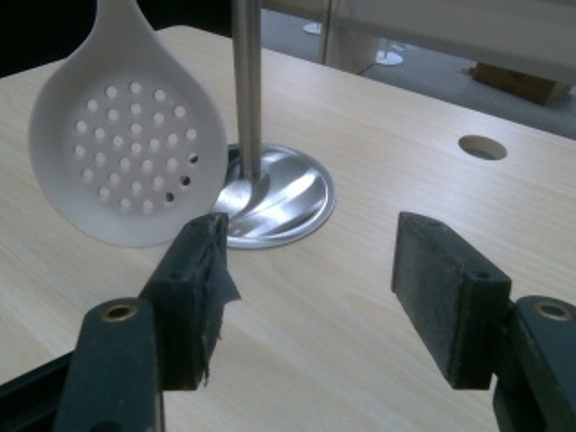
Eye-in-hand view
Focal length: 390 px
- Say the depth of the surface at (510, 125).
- around 0.464 m
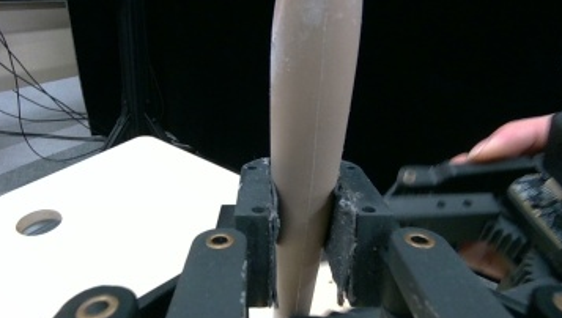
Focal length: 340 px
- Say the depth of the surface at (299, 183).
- around 0.089 m
